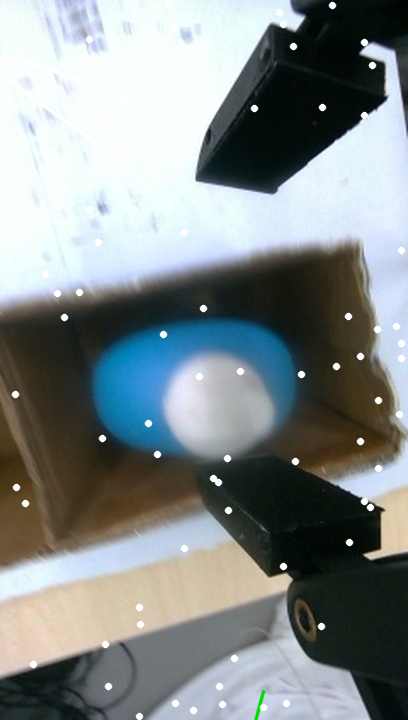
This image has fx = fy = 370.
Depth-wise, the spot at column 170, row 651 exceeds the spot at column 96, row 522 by 87.8 cm.
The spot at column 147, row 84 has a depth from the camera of 27.6 cm.
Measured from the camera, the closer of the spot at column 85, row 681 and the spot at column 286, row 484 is the spot at column 286, row 484.
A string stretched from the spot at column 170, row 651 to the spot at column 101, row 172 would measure 122.4 cm.
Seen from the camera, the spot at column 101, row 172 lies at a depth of 28.1 cm.
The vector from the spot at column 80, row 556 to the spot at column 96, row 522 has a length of 20.3 cm.
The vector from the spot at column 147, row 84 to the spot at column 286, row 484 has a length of 31.2 cm.
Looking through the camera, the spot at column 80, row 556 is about 31.9 cm away.
